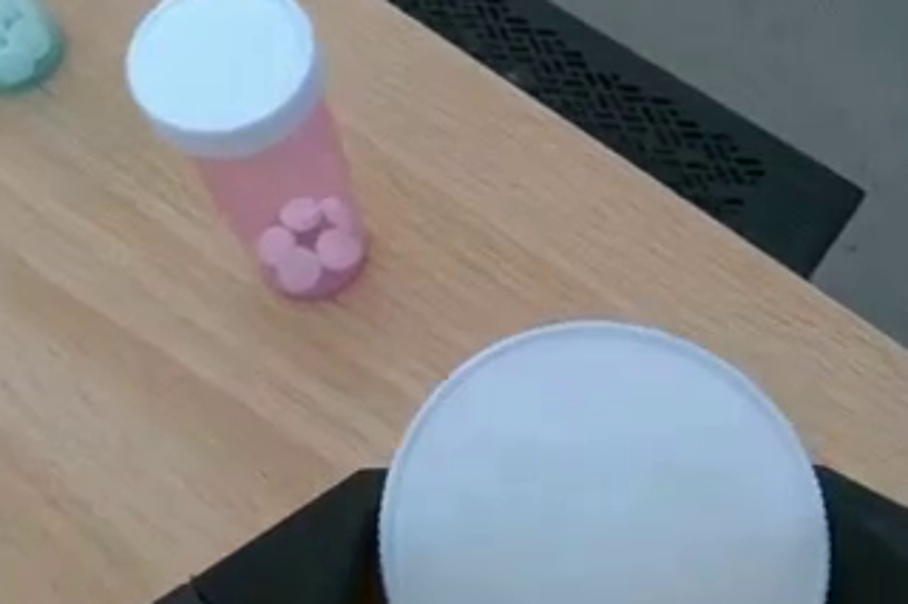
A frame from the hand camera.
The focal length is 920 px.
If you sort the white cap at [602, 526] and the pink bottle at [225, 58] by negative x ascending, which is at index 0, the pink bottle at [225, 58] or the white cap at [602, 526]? The white cap.
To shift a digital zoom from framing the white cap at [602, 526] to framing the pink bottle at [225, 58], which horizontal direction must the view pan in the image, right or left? Left.
